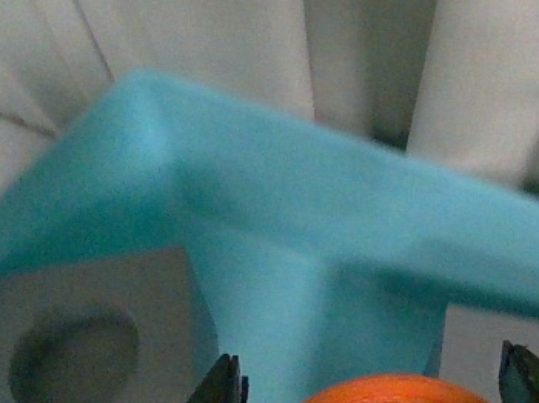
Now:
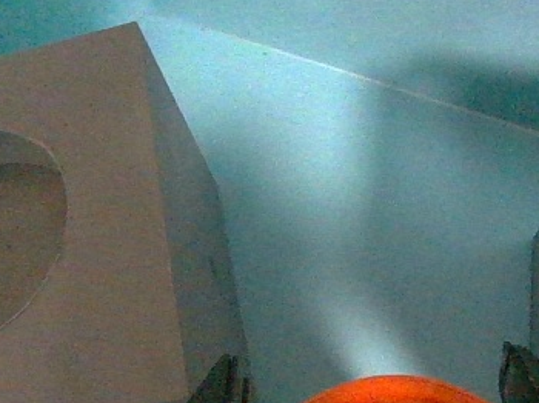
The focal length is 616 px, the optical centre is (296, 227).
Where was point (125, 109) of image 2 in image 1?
[175, 295]
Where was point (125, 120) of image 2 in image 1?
[174, 301]
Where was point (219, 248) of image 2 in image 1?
hidden
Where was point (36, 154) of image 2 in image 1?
[124, 315]
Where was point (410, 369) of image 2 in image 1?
out of view
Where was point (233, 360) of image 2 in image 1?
on the gripper
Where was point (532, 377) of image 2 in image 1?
on the gripper
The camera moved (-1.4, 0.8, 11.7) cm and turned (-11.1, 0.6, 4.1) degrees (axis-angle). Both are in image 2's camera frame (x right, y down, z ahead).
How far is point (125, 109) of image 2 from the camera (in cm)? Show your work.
In image 1: (175, 295)
Lens distortion: small
With the camera's turn undone = (175, 295) rotated by (11.1, -0.6, -4.1) degrees = (170, 184)
Parallax in y = 184 - 109 = 75 px
Pixels from centre = 184 - 227 = -43 px
Depth = (focal length * move down - pixels from centre * move ahead) / parallax = (616 * 0.8 - (-43) * 11.7) / 75 = (492.8 - (-503.1)) / 75 = 995.9 / 75 = 13.3 cm
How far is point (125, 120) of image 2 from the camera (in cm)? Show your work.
In image 1: (174, 301)
Lens distortion: small
With the camera's turn undone = (174, 301) rotated by (11.1, -0.6, -4.1) degrees = (169, 190)
Parallax in y = 190 - 120 = 70 px
Pixels from centre = 190 - 227 = -37 px
Depth = (focal length * move down - pixels from centre * move ahead) / parallax = (616 * 0.8 - (-37) * 11.7) / 70 = (492.8 - (-432.9)) / 70 = 925.7 / 70 = 13.2 cm
